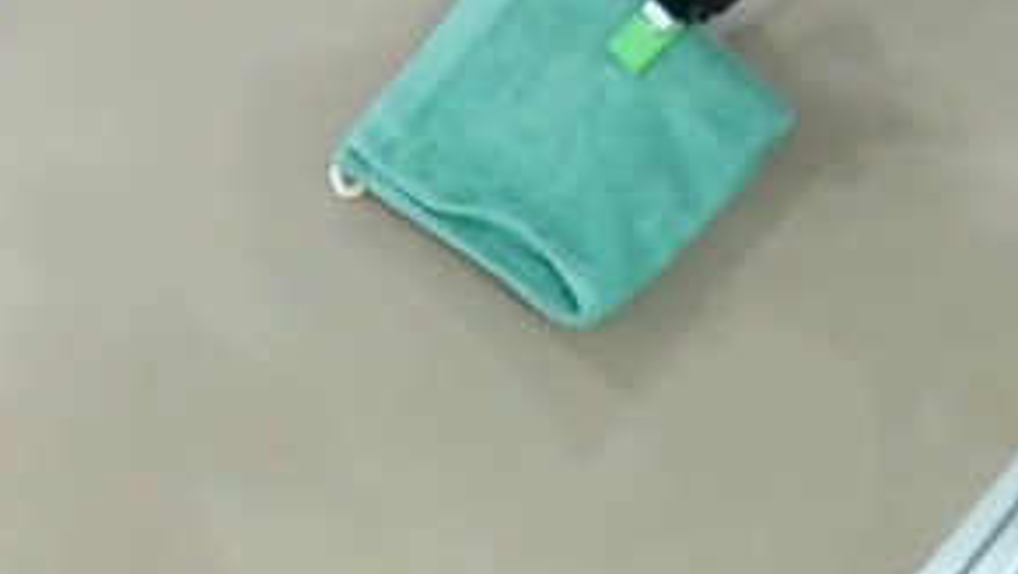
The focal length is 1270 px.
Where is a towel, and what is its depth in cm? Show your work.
Location: (571, 169)
Edge pixels: (436, 36), (694, 240)
Size in the image = √((694 - 436)² + (240 - 36)²) = 329 px
Physical size ≈ 17.1 cm
Depth = focal length · physical size / size in the image = 1270 · 17.1 / 329 = 66.0 cm
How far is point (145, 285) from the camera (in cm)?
65.7
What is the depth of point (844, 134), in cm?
64.2
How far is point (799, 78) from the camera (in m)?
0.65
